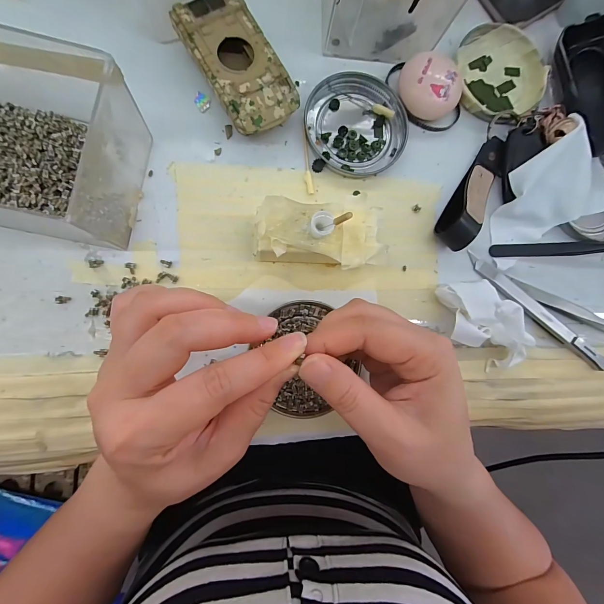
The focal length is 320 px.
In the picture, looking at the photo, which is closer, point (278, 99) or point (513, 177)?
point (278, 99)

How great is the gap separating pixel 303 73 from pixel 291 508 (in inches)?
14.31

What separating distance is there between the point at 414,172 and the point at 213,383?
22.3 centimetres

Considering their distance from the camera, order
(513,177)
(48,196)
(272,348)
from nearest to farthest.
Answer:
(272,348), (48,196), (513,177)

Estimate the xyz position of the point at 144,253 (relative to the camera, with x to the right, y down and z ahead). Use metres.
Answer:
(-0.110, -0.034, 0.222)

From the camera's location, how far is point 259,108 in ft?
0.716

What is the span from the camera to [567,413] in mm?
251

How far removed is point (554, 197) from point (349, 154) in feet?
0.550

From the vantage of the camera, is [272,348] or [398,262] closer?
[272,348]

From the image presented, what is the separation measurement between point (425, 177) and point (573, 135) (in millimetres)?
109

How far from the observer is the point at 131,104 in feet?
0.620

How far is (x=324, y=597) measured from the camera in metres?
0.178

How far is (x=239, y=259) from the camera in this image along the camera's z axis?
9.08 inches

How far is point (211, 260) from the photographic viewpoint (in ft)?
0.745

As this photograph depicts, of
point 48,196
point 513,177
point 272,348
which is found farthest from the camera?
point 513,177

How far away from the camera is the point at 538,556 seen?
264 mm

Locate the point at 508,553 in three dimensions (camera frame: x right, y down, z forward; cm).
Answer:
(14.9, 18.1, 23.0)

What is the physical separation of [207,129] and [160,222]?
0.255ft

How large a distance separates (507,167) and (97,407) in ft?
1.020

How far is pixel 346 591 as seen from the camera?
0.599 feet

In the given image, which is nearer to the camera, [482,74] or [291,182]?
[291,182]

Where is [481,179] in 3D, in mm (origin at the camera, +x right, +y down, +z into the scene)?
(141, -96, 250)

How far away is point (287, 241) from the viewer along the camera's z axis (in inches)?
7.86
